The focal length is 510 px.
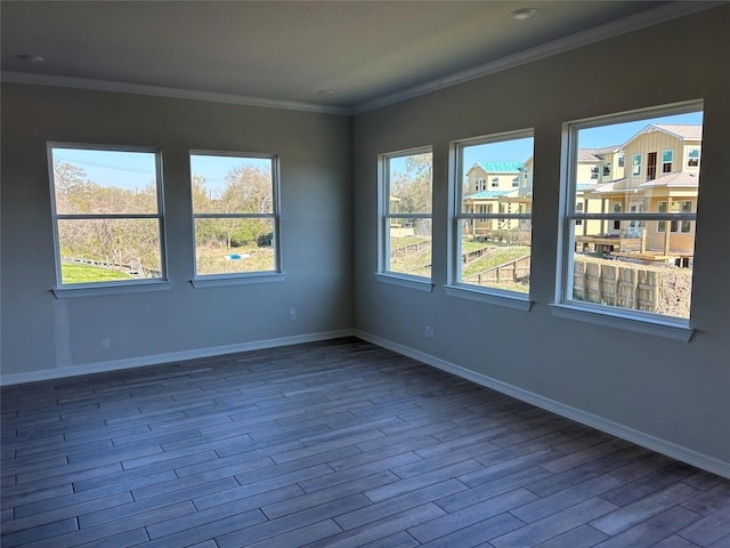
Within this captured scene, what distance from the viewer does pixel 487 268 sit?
452cm

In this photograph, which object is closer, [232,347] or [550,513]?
[550,513]

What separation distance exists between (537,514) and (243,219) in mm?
4154

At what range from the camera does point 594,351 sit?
11.7ft

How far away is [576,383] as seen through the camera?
3713mm

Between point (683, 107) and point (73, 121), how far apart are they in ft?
15.8

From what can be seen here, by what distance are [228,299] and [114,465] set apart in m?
2.58

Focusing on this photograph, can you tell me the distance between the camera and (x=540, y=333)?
13.0 feet

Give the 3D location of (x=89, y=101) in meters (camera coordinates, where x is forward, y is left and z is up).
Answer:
(4.68, 2.52, 1.58)

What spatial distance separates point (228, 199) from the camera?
5500 millimetres

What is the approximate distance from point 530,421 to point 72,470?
302 cm

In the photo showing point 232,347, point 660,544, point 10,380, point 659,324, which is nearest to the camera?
point 660,544

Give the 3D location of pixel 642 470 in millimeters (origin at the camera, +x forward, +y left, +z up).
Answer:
(2994, -1625, -1151)

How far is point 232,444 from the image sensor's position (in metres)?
3.39

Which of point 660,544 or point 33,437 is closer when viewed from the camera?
point 660,544

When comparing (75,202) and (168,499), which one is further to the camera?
(75,202)

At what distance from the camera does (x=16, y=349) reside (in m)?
4.61

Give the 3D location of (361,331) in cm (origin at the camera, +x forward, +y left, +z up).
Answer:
(627, 5, -71)

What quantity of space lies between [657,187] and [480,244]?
1.59 m

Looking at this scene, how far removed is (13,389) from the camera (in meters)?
4.44

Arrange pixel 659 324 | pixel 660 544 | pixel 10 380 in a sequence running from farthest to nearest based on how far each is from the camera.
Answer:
pixel 10 380 > pixel 659 324 > pixel 660 544

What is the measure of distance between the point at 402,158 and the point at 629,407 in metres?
3.27

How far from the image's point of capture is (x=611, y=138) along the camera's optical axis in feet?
11.5
